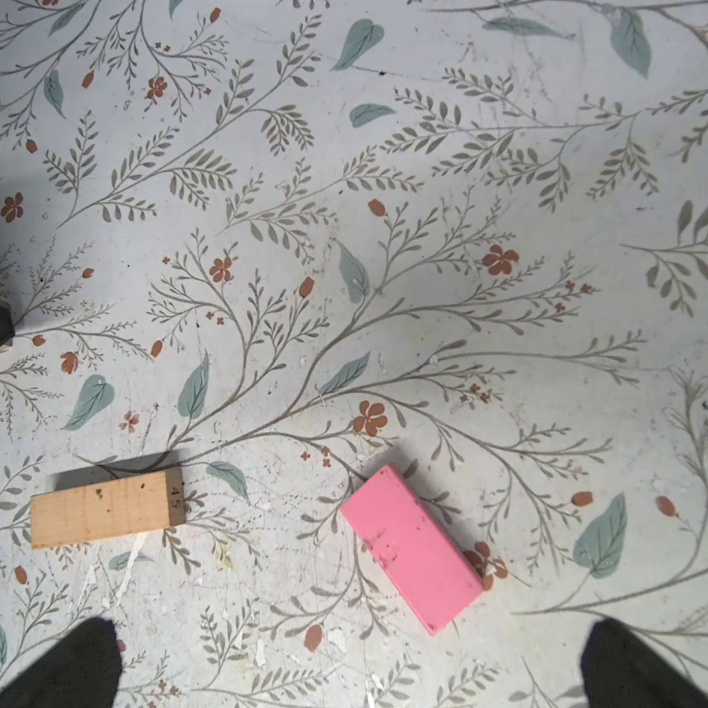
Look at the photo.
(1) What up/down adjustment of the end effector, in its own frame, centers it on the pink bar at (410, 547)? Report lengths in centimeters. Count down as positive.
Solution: 6.1
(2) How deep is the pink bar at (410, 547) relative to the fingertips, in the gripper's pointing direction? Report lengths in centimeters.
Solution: 8.4
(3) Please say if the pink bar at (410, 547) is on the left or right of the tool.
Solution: right
